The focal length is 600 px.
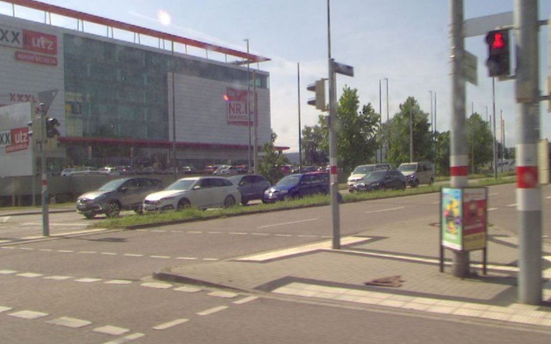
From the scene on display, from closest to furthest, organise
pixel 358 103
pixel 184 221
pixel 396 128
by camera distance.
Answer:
pixel 184 221
pixel 358 103
pixel 396 128

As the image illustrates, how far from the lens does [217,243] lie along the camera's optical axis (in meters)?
13.5

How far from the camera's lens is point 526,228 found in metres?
15.7

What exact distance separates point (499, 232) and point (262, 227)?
6.28m

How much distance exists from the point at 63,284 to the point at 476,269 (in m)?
6.02

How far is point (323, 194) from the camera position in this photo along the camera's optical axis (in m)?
28.2

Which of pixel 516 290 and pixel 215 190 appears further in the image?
pixel 215 190

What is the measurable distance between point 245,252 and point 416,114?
69.5m

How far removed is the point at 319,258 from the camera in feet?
33.7

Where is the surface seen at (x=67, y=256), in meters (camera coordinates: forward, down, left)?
(12.01, 1.61, 4.13)

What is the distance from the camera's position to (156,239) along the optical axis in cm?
1475

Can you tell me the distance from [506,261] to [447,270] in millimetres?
1642

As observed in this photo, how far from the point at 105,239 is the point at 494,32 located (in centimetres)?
1106

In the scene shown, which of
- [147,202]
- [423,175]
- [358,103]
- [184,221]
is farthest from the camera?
[358,103]

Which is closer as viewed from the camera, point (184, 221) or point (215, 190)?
point (184, 221)

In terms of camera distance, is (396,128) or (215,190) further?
(396,128)

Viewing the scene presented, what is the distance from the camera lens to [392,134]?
78323 millimetres

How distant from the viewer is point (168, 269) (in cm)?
897

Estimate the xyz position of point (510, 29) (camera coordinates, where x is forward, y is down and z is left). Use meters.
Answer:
(7.14, -1.64, -2.82)

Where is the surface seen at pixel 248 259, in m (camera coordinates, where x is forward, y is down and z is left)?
(10.55, 1.47, 0.46)

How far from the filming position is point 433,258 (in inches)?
415

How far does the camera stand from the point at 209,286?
822 centimetres

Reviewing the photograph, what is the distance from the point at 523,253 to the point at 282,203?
46.8 ft
